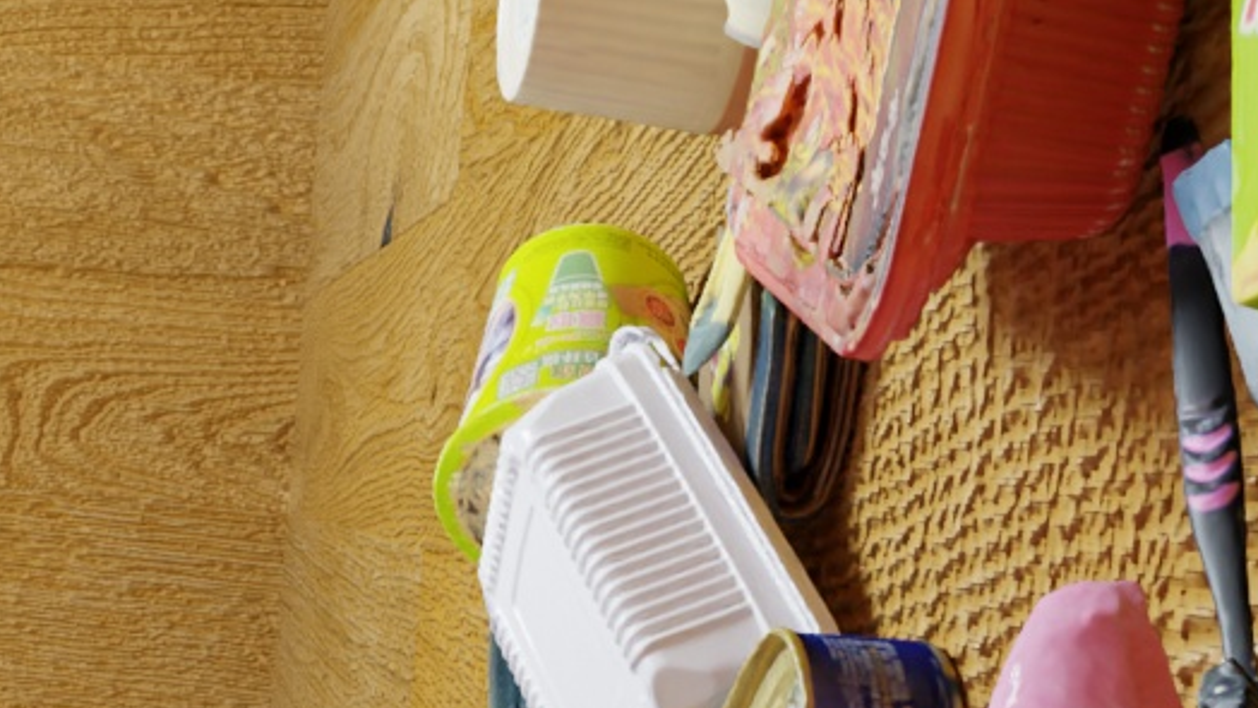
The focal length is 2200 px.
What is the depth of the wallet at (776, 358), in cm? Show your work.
Endpoints: (723, 233), (804, 518)
Real size ≈ 10.1 cm
Size in the image = √((804 − 723)² + (518 − 233)²) = 296 px
Depth = focal length × real size ÷ size in the image = 2200 × 10.1 ÷ 296 = 75.1 cm
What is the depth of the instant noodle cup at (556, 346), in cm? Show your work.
Endpoints: (673, 261), (434, 507)
Real size ≈ 13.6 cm
Size in the image = √((673 − 434)² + (507 − 261)²) = 343 px
Depth = focal length × real size ÷ size in the image = 2200 × 13.6 ÷ 343 = 87.2 cm
